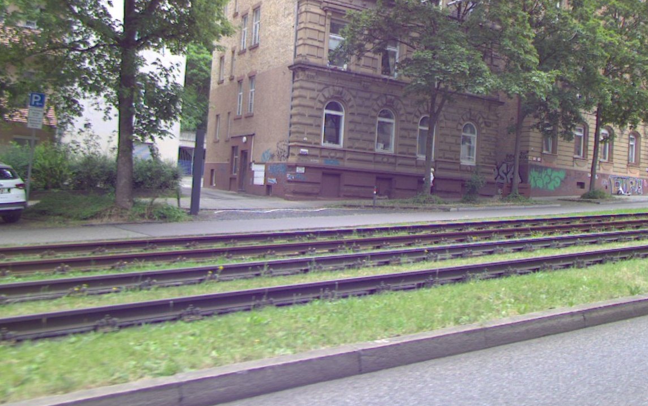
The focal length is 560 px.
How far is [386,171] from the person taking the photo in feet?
90.9

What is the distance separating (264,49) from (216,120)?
7315 mm

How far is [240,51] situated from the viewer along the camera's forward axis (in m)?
31.3

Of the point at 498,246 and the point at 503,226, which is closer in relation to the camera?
the point at 498,246

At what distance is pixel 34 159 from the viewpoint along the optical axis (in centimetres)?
2061

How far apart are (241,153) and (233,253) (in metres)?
22.7

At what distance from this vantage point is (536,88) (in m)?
22.9

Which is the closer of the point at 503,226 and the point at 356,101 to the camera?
the point at 503,226

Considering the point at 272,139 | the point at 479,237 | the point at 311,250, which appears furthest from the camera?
the point at 272,139

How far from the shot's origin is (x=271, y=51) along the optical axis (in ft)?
91.1

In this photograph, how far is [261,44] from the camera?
28860 mm

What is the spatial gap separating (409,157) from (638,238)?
57.4ft

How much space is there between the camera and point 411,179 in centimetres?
2827

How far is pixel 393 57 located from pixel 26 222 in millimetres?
15845

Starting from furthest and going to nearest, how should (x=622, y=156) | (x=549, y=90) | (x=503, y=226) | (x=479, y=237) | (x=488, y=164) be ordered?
(x=622, y=156) > (x=488, y=164) > (x=549, y=90) > (x=503, y=226) > (x=479, y=237)

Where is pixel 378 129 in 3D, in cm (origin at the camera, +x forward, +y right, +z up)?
(2920, 287, 373)

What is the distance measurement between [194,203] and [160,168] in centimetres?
236

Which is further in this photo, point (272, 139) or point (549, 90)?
point (272, 139)

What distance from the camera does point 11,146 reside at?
2076 centimetres

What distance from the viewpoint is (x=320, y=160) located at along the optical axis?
83.8ft

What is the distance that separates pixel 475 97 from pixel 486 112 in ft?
3.64

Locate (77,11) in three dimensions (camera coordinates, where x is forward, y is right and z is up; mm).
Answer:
(13242, -5948, 4440)

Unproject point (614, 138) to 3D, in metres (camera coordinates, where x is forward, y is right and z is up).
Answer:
(36.92, 19.44, 4.16)
